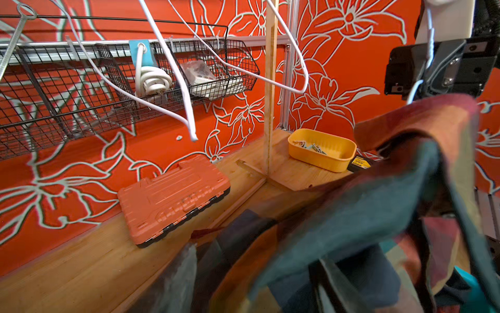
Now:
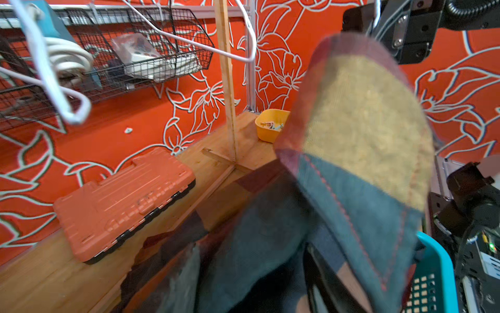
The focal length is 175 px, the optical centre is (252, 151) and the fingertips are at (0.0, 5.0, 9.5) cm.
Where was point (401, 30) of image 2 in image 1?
[452, 70]
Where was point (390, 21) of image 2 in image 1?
[444, 63]
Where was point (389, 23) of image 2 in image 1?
[443, 65]
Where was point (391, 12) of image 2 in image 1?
[444, 55]
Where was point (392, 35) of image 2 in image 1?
[443, 75]
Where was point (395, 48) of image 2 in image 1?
[445, 86]
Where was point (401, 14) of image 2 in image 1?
[455, 56]
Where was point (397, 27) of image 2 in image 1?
[448, 68]
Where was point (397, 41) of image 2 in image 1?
[447, 80]
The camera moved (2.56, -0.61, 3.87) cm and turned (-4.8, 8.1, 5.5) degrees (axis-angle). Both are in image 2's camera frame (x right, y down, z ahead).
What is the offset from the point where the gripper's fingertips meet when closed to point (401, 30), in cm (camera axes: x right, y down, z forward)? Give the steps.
Match in image 1: (452, 70)
Lens distortion: small, but non-square pixels can throw off triangulation
Depth ~ 19.9 cm
Right of the camera ~ 16.9 cm
Down from the camera ~ -12.9 cm
Offset = (right, down, depth) - fingertips = (16.9, -12.9, 19.9) - (0.0, 5.0, 9.5) = (16.9, -17.9, 10.4) cm
If I closed now, would that point be between the fingertips? no
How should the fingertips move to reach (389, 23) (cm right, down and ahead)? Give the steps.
Match in image 1: (443, 65)
Lens distortion: small, but non-square pixels can throw off triangulation
Depth ~ 18.3 cm
Right of the camera ~ 14.3 cm
Down from the camera ~ -12.5 cm
Offset = (right, down, depth) - fingertips = (14.3, -12.5, 18.3) - (0.0, 5.0, 9.5) = (14.3, -17.5, 8.8) cm
If I closed now, would that point be between the fingertips? no
